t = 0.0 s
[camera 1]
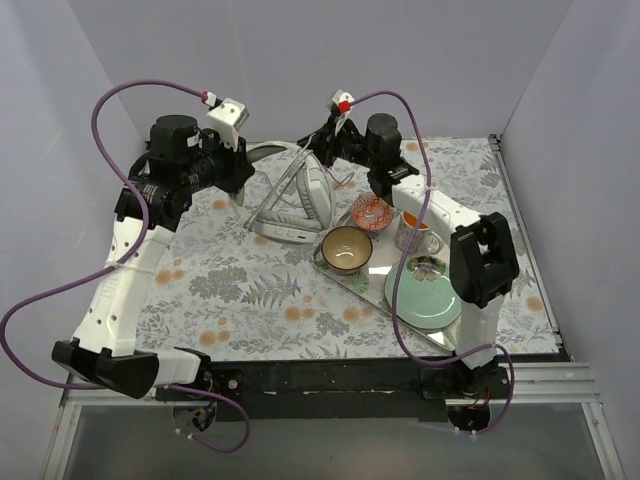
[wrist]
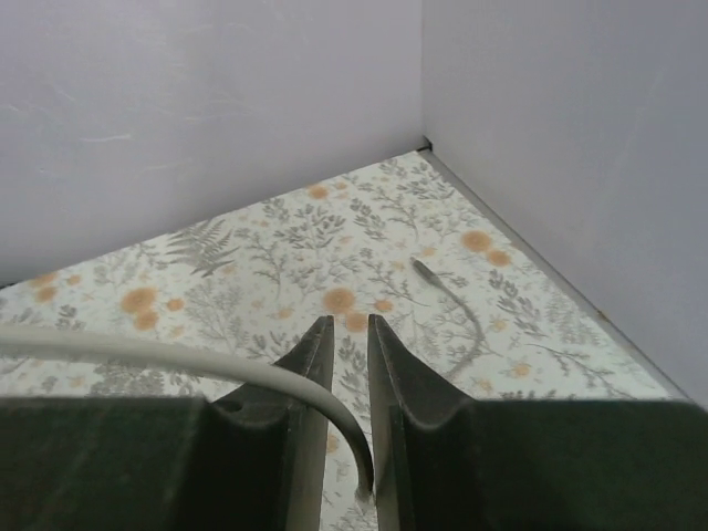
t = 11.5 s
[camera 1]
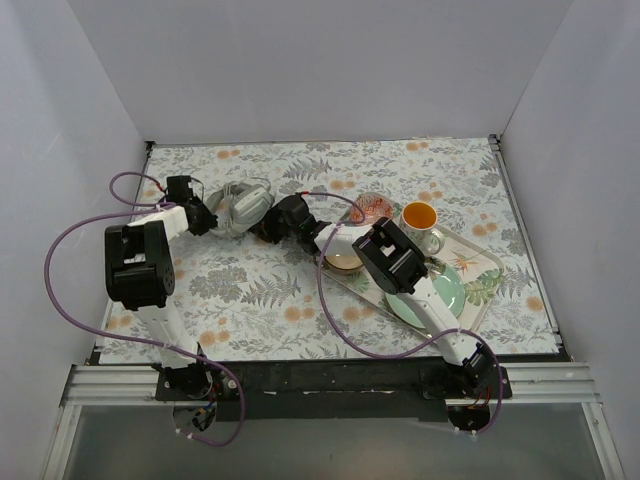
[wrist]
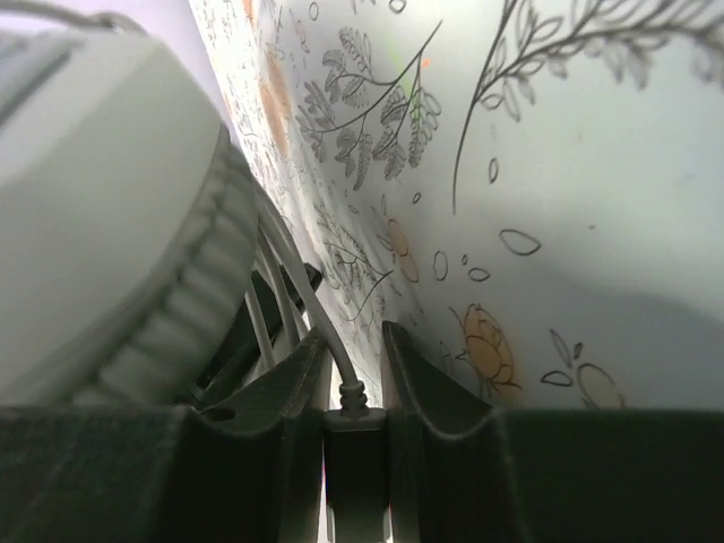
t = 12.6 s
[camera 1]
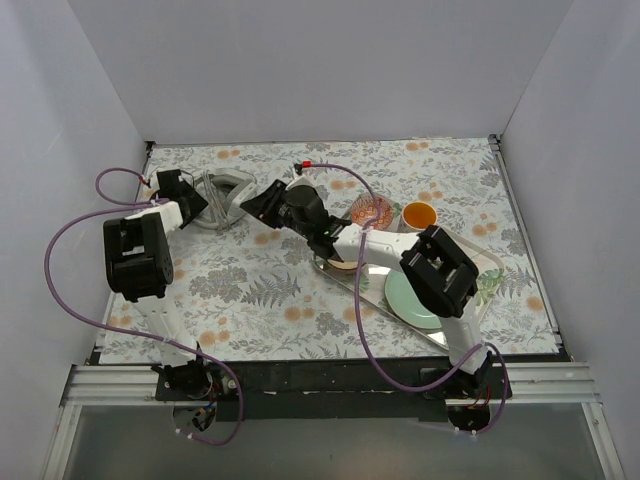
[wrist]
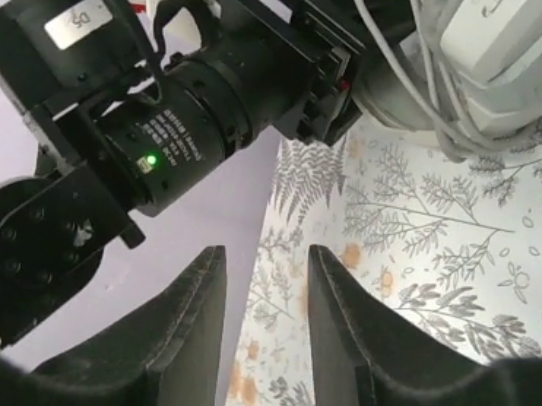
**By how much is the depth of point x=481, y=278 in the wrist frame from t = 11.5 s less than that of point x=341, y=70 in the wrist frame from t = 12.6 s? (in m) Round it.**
0.21 metres

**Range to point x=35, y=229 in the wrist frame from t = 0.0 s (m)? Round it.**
around 0.61 metres

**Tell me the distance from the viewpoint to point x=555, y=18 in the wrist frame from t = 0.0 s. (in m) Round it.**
around 0.43 metres

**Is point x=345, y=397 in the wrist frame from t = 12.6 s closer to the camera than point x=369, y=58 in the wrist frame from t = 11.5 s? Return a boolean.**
true

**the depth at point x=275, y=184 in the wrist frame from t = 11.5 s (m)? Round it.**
around 0.30 metres

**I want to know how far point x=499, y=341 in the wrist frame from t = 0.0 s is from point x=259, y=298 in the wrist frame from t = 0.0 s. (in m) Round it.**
around 0.29 metres

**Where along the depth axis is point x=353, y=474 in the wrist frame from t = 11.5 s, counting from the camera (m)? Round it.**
around 0.11 metres

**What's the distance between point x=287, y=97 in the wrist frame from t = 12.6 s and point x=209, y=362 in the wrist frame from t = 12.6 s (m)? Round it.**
around 0.21 metres

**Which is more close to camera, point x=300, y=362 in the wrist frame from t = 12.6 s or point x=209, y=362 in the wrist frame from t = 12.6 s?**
point x=209, y=362 in the wrist frame from t = 12.6 s

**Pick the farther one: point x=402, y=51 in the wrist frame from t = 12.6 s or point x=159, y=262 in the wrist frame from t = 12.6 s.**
point x=159, y=262 in the wrist frame from t = 12.6 s

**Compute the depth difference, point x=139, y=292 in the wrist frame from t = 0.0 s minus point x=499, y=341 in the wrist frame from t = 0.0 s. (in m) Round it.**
around 0.10 metres

